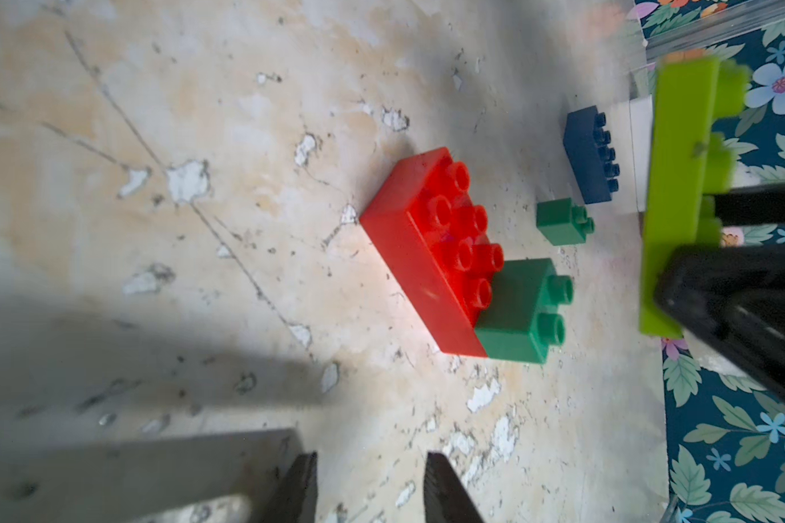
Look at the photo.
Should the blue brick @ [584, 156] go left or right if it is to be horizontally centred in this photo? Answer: left
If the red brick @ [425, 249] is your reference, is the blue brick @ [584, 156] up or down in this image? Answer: up
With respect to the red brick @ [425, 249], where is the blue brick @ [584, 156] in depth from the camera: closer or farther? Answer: farther
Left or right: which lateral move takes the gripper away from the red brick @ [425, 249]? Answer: left
